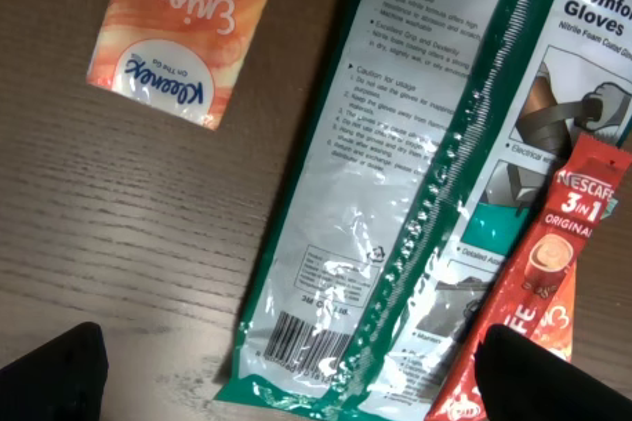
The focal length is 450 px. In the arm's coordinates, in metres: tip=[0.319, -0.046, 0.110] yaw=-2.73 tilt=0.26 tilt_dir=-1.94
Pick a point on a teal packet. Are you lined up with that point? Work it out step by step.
Teal packet: pixel (429, 156)
Going straight down, the gripper lands at: (237, 193)
Offset right in the picture ≈ 0.078 m
Offset up in the picture ≈ 0.023 m
Picture right, in the arm's axes = (cos(yaw), sin(yaw)) = (cos(-2.73), sin(-2.73)) = (-0.916, -0.400)
Picture up, in the arm's axes = (-sin(yaw), cos(yaw)) = (0.400, -0.916)
Move = offset right × picture right + offset up × picture up = 0.078 × (-0.916, -0.400) + 0.023 × (0.400, -0.916) = (-0.062, -0.052) m
New position = tip + move = (0.319, -0.046) + (-0.062, -0.052) = (0.257, -0.098) m
Distance to move = √((-0.062)² + (-0.052)²) = 0.081 m
Lined up (within 0.02 m)? 0.081 ≥ 0.02, so no
